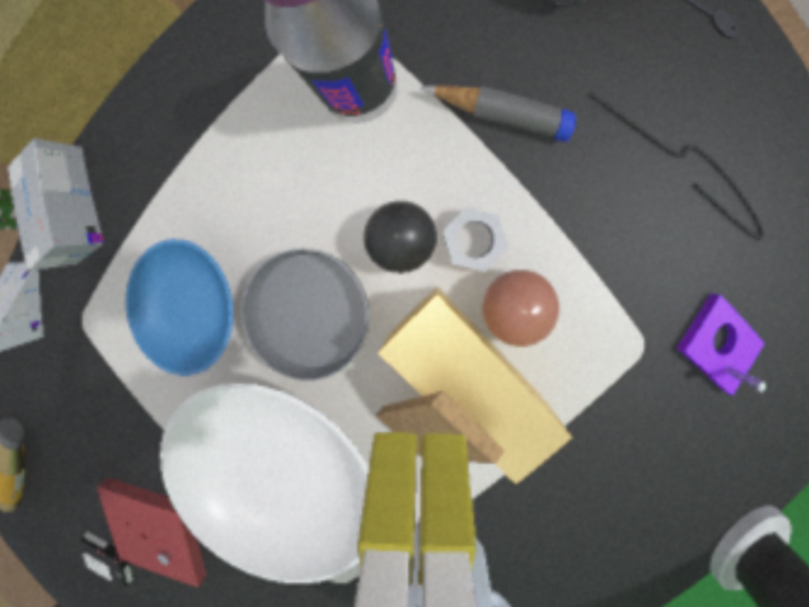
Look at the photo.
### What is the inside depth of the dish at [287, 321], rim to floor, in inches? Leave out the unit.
0.7

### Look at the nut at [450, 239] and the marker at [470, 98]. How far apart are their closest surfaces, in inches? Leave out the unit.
2.1

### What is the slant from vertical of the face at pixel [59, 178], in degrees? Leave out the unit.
0

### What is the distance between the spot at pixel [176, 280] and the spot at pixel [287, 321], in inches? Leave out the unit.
3.4

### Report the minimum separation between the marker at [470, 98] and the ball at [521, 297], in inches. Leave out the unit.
3.1

